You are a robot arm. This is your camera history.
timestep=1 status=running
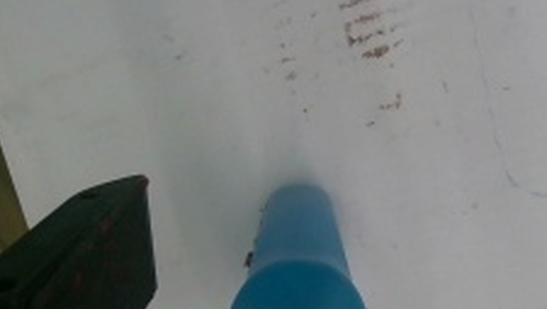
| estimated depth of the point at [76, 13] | 33 cm. |
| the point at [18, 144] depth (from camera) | 34 cm. |
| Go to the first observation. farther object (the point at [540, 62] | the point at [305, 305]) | The point at [540, 62]. |
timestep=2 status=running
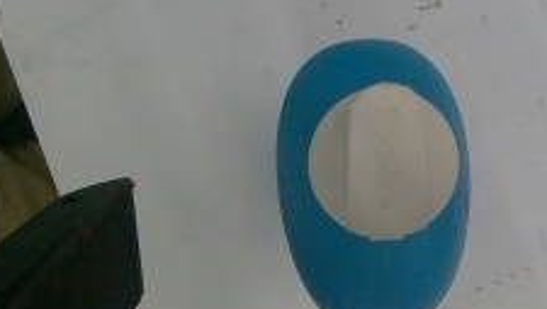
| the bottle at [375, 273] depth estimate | 13 cm. |
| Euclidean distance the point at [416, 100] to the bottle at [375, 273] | 5 cm. |
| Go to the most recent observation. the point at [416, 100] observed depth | 10 cm. |
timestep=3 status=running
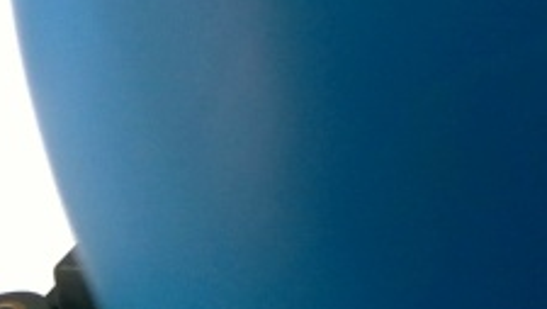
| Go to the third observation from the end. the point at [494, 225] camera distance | 33 cm. |
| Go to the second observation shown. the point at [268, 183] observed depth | 31 cm. |
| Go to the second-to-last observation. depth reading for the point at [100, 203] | 9 cm. |
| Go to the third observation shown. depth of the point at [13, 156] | 21 cm. |
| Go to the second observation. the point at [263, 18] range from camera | 31 cm. |
